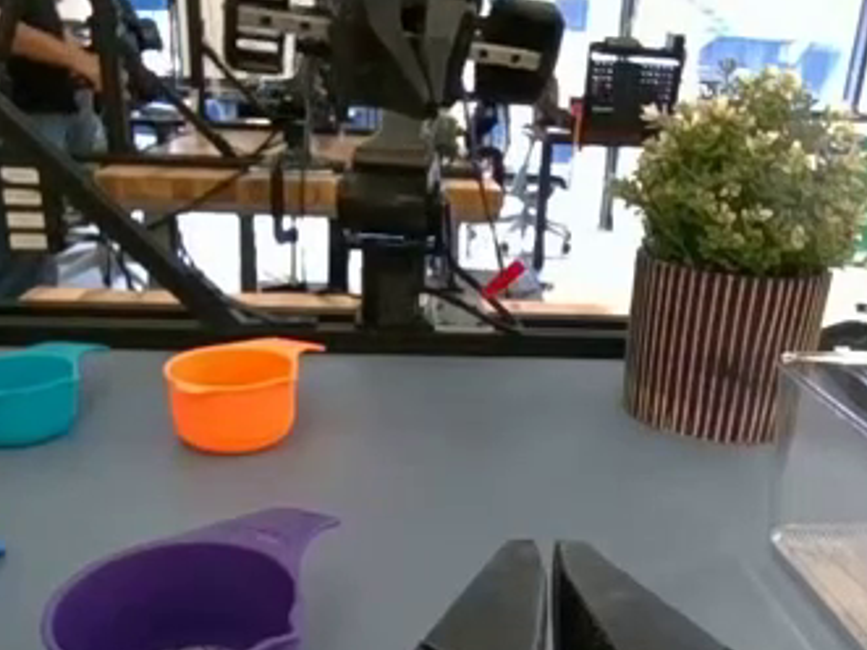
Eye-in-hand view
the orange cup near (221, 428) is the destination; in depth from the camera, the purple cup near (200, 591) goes farther
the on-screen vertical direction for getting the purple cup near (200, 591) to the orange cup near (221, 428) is up
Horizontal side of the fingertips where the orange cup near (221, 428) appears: left
